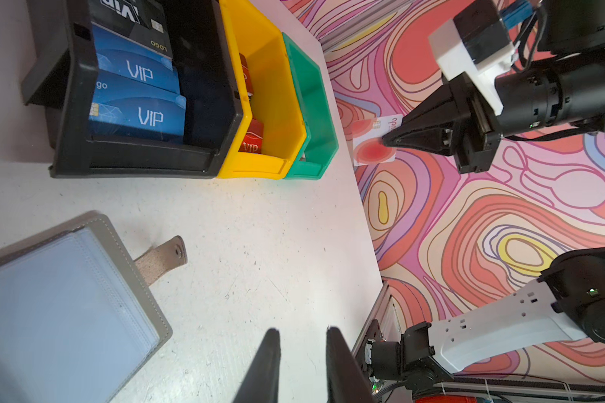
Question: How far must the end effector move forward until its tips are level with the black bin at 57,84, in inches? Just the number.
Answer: 4.0

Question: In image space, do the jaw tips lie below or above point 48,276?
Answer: below

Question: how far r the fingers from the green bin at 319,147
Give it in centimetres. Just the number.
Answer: 38.7

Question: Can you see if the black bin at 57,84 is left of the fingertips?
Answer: yes

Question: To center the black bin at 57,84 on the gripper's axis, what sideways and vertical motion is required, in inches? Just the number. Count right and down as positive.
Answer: (-5.6, -3.0)

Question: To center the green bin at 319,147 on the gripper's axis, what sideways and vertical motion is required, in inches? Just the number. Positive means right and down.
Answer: (1.4, 1.6)

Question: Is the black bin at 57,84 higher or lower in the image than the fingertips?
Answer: higher

